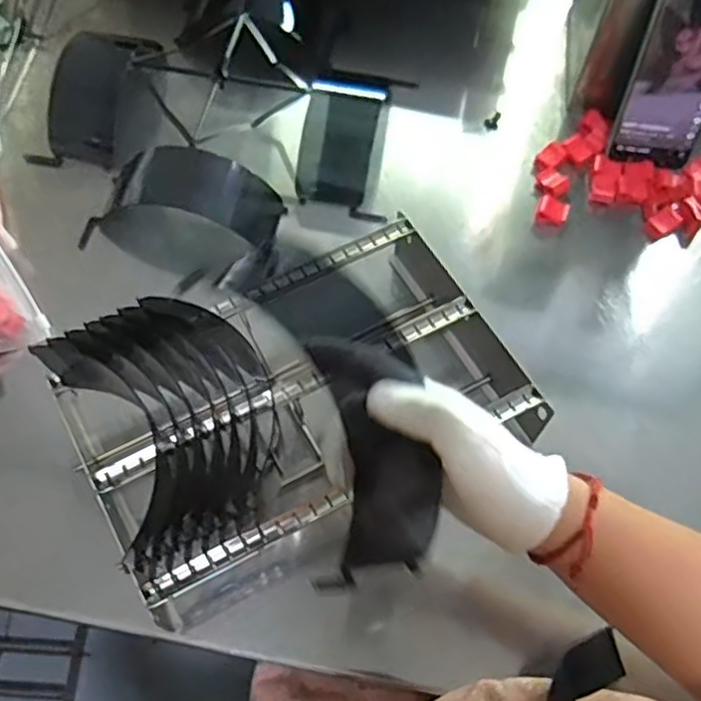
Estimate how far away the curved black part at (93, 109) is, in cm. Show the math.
Edges: (94, 32), (94, 166)
Actual span ≈ 12.9 cm
Apparent span = 166 - 32 = 134 px
Focal length ≈ 690 px
Distance = focal length × actual span / apparent span = 690 × 12.9 / 134 = 66.4 cm
